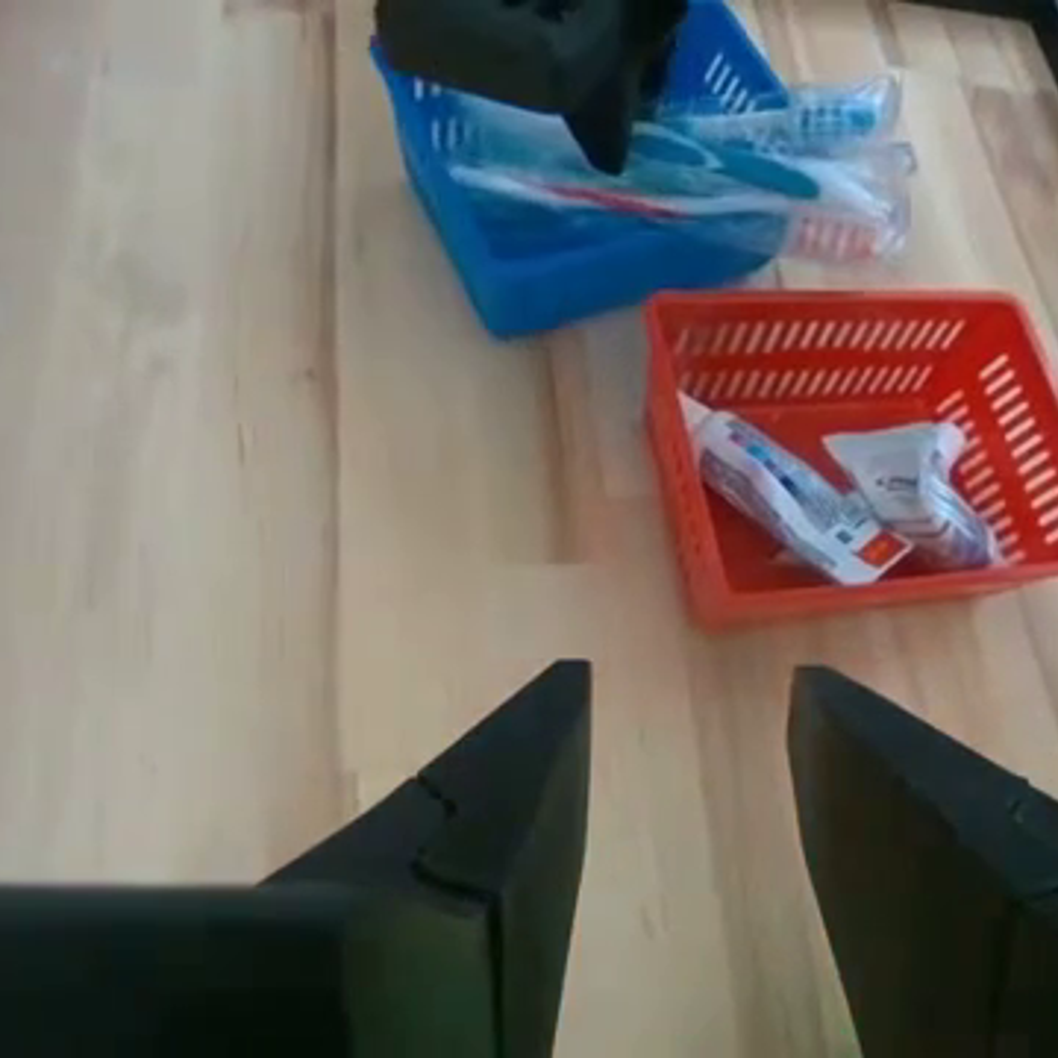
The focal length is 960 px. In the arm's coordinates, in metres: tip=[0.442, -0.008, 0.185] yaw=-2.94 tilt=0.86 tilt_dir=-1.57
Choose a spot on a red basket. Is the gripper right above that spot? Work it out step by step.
Red basket: pixel (827, 365)
Spot straight below the gripper: (503, 899)
Gap right in the image ≈ 0.108 m
Gap up in the image ≈ 0.191 m
Image right, in the arm's axes = (cos(yaw), sin(yaw)) = (cos(-2.94), sin(-2.94)) = (-0.980, -0.200)
Image up, in the arm's axes = (-sin(yaw), cos(yaw)) = (0.200, -0.980)
Move = gap right × image right + gap up × image up = 0.108 × (-0.980, -0.200) + 0.191 × (0.200, -0.980) = (-0.068, -0.209) m
New position = tip + move = (0.442, -0.008) + (-0.068, -0.209) = (0.374, -0.217) m
Distance to move = √((-0.068)² + (-0.209)²) = 0.220 m
Lined up (within 0.02 m)? 0.220 ≥ 0.02, so no
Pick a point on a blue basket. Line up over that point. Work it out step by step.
Blue basket: pixel (553, 268)
Spot straight below the gripper: (503, 899)
Gap right in the image ≈ -0.001 m
Gap up in the image ≈ 0.196 m
Image right, in the arm's axes = (cos(yaw), sin(yaw)) = (cos(-2.94), sin(-2.94)) = (-0.980, -0.200)
Image up, in the arm's axes = (-sin(yaw), cos(yaw)) = (0.200, -0.980)
Move = gap right × image right + gap up × image up = -0.001 × (-0.980, -0.200) + 0.196 × (0.200, -0.980) = (0.040, -0.192) m
New position = tip + move = (0.442, -0.008) + (0.040, -0.192) = (0.482, -0.200) m
Distance to move = √(0.040² + (-0.192)²) = 0.196 m
Lined up before the move (within 0.02 m)? 0.196 ≥ 0.02, so no
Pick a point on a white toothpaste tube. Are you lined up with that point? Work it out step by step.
White toothpaste tube: pixel (900, 459)
Spot straight below the gripper: (503, 899)
Gap right in the image ≈ 0.111 m
Gap up in the image ≈ 0.128 m
Image right, in the arm's axes = (cos(yaw), sin(yaw)) = (cos(-2.94), sin(-2.94)) = (-0.980, -0.200)
Image up, in the arm's axes = (-sin(yaw), cos(yaw)) = (0.200, -0.980)
Move = gap right × image right + gap up × image up = 0.111 × (-0.980, -0.200) + 0.128 × (0.200, -0.980) = (-0.083, -0.148) m
New position = tip + move = (0.442, -0.008) + (-0.083, -0.148) = (0.359, -0.156) m
Distance to move = √((-0.083)² + (-0.148)²) = 0.170 m
Lined up (within 0.02 m)? 0.170 ≥ 0.02, so no
